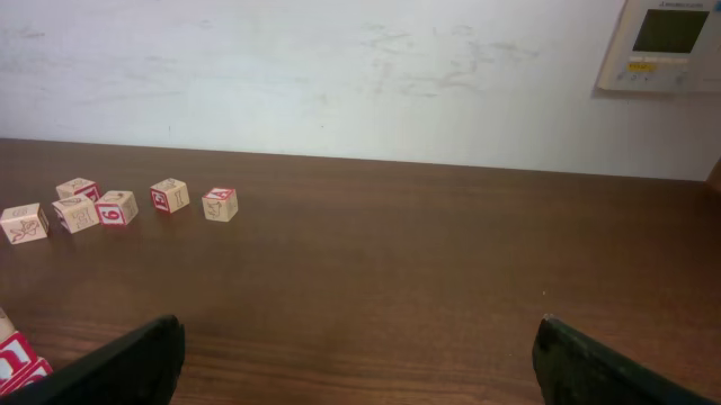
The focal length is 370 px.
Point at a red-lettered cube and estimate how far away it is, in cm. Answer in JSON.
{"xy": [169, 191], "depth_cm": 44.5}
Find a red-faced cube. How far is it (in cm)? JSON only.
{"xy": [116, 206], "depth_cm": 41.6}
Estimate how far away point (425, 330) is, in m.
0.313
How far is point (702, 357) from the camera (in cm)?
30.1
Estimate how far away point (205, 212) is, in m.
0.444
